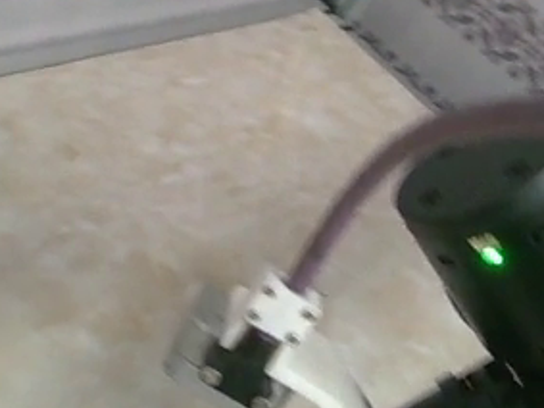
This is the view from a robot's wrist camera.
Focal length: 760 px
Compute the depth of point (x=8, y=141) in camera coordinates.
By my estimate, point (x=8, y=141) is 49.7 centimeters from the camera.
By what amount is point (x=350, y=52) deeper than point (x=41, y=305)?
The difference in camera distance, point (x=350, y=52) minus point (x=41, y=305), is 33.2 centimeters.
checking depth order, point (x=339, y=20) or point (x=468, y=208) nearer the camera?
Looking at point (x=339, y=20) and point (x=468, y=208), what sits nearer the lens is point (x=468, y=208).
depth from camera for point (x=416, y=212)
Point (x=416, y=212) appears at a camera distance of 23.1 centimeters.
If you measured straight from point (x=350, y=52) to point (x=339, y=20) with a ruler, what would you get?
Taking depth into account, point (x=350, y=52) and point (x=339, y=20) are 10.9 centimeters apart.
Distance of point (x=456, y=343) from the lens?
From the lens, point (x=456, y=343) is about 54.8 centimeters away.
